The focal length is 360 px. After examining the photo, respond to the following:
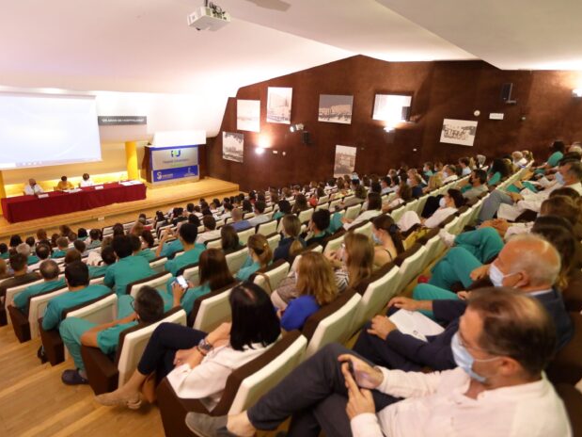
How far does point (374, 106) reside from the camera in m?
11.6

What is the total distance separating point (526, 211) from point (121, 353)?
4673mm

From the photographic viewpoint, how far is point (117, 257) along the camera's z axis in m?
4.30

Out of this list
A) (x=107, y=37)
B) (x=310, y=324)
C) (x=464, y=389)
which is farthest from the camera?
(x=107, y=37)

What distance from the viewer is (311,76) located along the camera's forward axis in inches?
506

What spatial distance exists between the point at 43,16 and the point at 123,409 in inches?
269

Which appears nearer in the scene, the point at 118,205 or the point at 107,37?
the point at 107,37

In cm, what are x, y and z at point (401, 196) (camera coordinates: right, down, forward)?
(188, -38, 618)

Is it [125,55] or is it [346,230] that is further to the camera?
[125,55]

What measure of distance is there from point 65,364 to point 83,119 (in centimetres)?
1035

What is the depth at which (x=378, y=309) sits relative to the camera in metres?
2.97

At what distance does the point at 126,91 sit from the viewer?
39.6 ft

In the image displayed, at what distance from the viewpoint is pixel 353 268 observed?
112 inches

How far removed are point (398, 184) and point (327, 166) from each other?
5.28 metres

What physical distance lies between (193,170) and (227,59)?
7077 millimetres

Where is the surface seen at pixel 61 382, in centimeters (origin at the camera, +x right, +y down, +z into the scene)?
(-190, 136, 293)

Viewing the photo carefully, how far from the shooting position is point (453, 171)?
8.50 m

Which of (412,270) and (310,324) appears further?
(412,270)

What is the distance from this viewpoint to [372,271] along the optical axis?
2987 mm

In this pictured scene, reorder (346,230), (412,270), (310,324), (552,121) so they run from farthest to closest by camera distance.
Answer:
(552,121)
(346,230)
(412,270)
(310,324)

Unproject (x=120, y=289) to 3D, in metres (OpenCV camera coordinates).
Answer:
(-1.75, 0.73, 3.66)

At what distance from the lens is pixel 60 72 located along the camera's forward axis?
9234 millimetres

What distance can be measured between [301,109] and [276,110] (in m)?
1.16
